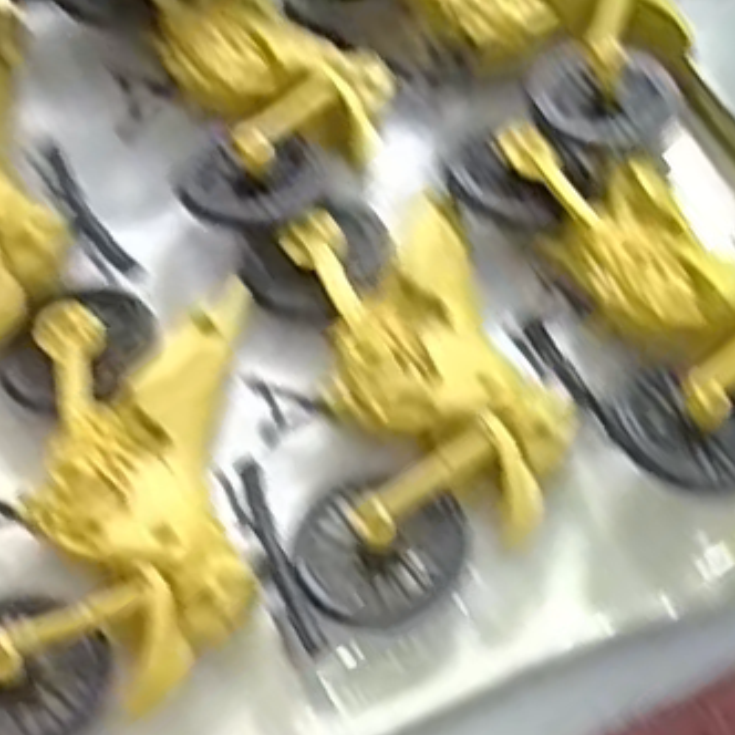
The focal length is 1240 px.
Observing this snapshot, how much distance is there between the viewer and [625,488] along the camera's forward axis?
0.935 feet

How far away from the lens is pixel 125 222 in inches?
13.18

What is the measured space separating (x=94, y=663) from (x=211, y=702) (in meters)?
0.026

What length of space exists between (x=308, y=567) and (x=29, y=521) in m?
0.062

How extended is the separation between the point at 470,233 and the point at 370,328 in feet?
0.126

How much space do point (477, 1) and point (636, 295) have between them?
0.104 metres

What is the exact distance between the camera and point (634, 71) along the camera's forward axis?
0.312 meters

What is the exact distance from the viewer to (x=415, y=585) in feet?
0.862

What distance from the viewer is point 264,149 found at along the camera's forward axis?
0.312 metres

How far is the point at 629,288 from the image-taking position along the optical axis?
11.24 inches

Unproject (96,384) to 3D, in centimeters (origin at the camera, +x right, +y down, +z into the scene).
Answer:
(-6.3, 0.4, 29.1)

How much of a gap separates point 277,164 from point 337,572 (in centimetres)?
10.7

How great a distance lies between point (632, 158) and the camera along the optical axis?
0.307m

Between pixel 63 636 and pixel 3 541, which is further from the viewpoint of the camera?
pixel 3 541

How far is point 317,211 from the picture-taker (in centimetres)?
30.9

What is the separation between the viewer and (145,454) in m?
0.275

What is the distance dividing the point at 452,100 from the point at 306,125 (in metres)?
0.040

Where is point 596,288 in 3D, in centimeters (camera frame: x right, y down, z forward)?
(5.3, -1.8, 28.5)

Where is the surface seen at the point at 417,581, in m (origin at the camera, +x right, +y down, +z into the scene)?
(0.011, 0.046, 0.263)
